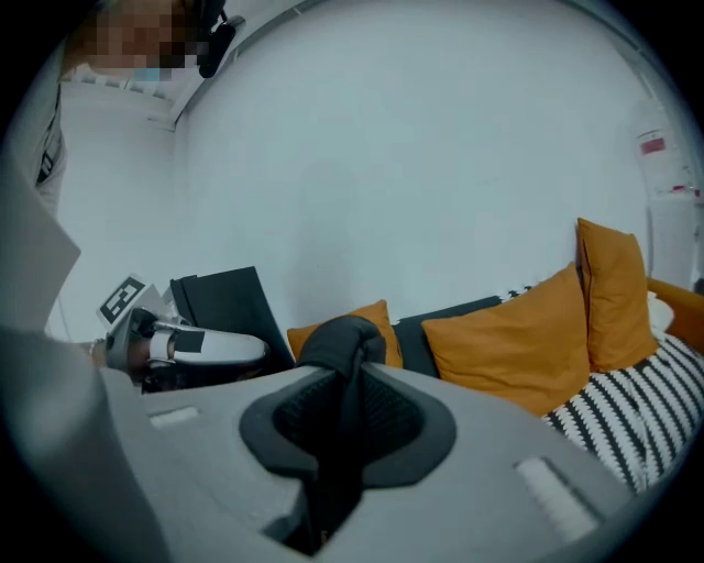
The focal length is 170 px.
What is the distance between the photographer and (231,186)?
70.8 centimetres

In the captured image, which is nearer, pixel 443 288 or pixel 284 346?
pixel 443 288

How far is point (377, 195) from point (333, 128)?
33.9 centimetres

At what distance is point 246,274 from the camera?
70.7 centimetres

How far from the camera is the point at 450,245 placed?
503mm

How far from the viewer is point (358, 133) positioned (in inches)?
19.57

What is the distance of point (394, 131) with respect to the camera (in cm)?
46.3

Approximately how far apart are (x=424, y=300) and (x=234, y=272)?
792 millimetres

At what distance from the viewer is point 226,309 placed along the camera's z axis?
566mm

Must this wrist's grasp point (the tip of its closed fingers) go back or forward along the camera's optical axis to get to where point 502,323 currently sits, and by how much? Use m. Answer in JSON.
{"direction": "forward", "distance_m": 0.233}

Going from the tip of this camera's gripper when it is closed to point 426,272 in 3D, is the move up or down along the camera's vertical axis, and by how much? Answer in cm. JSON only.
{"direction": "up", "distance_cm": 7.8}

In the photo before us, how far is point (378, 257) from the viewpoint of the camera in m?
0.582

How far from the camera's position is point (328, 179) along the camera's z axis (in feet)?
1.868

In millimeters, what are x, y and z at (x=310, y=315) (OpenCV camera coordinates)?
(-195, 159, 721)

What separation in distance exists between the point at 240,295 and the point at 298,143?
69.8cm

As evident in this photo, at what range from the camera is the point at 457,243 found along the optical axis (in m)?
0.495

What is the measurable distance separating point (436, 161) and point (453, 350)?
0.586m

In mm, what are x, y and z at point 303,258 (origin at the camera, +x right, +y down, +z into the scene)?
(-213, -85, 671)

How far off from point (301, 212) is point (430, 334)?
2.075 feet

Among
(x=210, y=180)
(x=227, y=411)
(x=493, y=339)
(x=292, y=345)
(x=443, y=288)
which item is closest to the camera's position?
(x=227, y=411)

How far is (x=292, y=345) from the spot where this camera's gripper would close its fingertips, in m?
0.587

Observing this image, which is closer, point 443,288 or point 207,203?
point 443,288

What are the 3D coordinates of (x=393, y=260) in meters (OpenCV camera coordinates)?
(0.135, -0.067, 0.569)

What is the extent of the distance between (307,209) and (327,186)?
0.119m

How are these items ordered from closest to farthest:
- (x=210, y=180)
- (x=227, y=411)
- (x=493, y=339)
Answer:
(x=227, y=411) < (x=493, y=339) < (x=210, y=180)

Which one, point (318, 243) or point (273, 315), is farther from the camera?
point (273, 315)

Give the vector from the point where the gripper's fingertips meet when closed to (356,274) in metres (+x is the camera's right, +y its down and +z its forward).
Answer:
(0.016, -0.072, 0.512)
